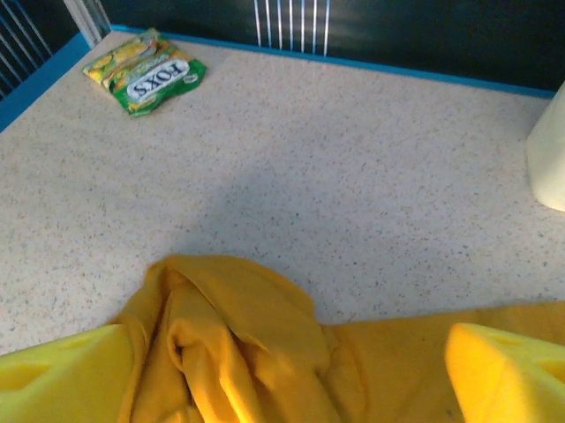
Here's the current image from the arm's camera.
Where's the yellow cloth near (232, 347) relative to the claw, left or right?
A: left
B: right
A

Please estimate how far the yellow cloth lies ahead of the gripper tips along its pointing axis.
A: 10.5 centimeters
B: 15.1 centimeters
A

